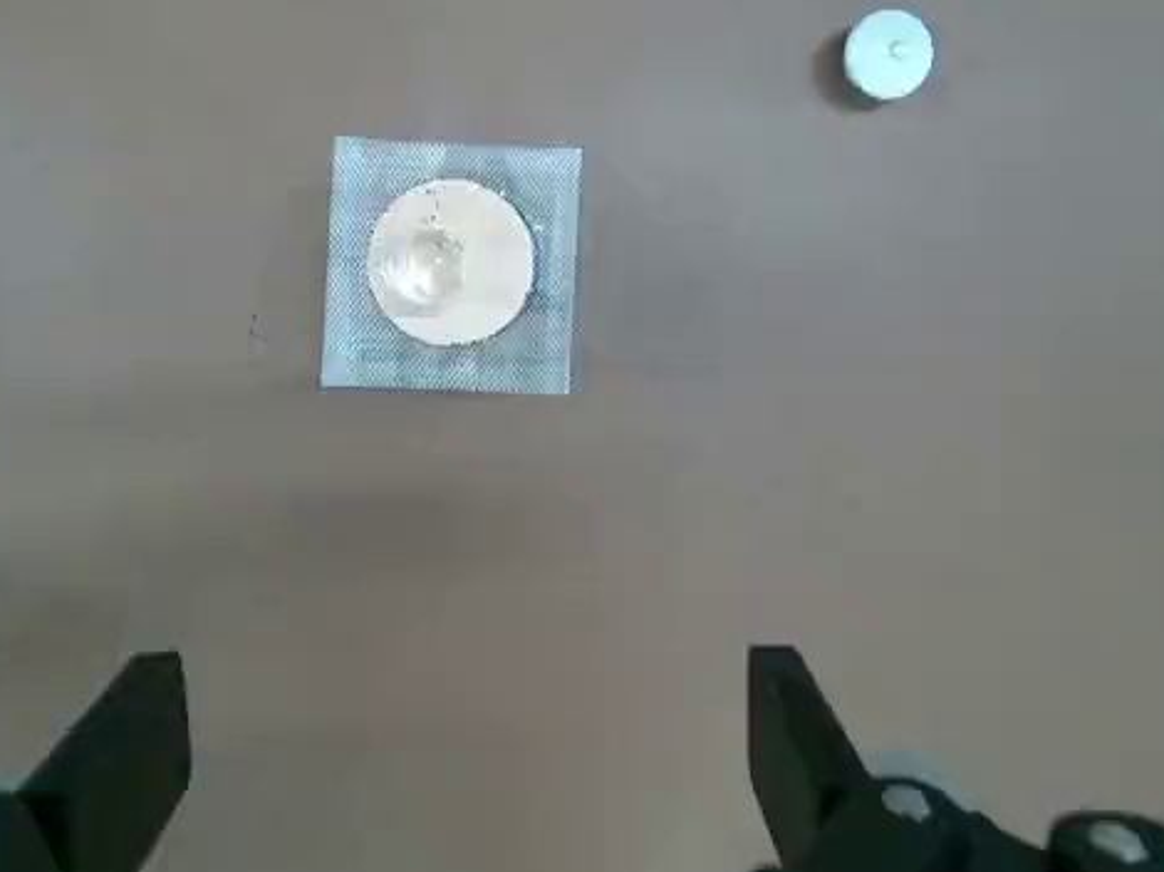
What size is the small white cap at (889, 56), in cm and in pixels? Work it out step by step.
Actual size ≈ 5.2 cm
Edge pixels: (889, 11), (889, 100)
Apparent size = 100 - 11 = 89 px
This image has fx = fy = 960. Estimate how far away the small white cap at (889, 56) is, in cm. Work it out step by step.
Depth = focal length × actual size / apparent size = 960 × 5.2 / 89 = 56.1 cm
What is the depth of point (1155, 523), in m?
0.600
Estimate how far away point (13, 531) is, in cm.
62.5
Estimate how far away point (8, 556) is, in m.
0.626
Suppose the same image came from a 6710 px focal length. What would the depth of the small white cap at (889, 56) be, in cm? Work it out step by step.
Depth = focal length × actual size / apparent size = 6710 × 5.2 / 89 = 392.0 cm
